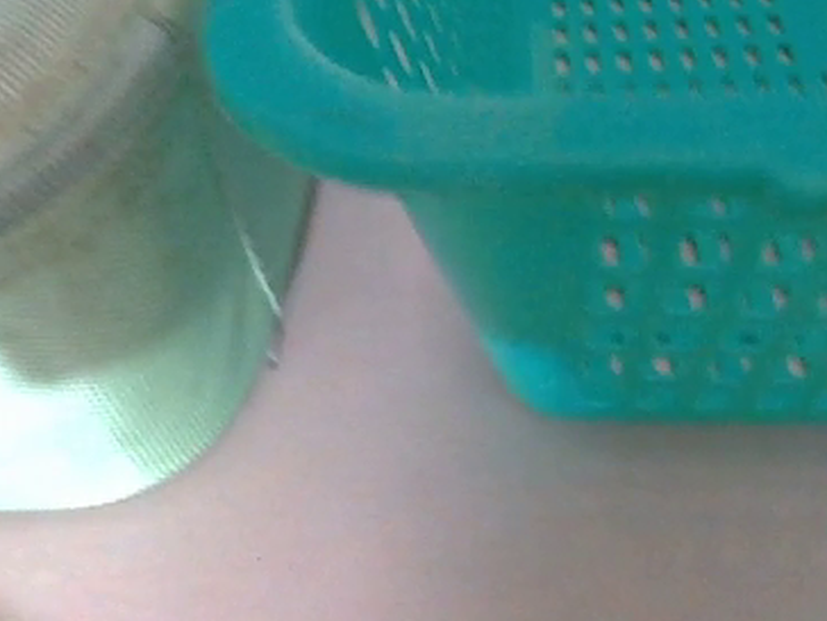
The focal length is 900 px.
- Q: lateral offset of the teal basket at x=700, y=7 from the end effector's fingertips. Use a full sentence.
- The TCP must translate sideways to align with the teal basket at x=700, y=7, by 95mm right.
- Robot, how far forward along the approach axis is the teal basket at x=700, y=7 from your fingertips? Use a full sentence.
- To be level with the teal basket at x=700, y=7, the gripper must still advance 211mm.
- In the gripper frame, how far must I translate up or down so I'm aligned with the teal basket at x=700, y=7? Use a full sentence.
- Aligning the fingers with the teal basket at x=700, y=7, as seen in the wrist camera, takes a vertical move of 19mm up.
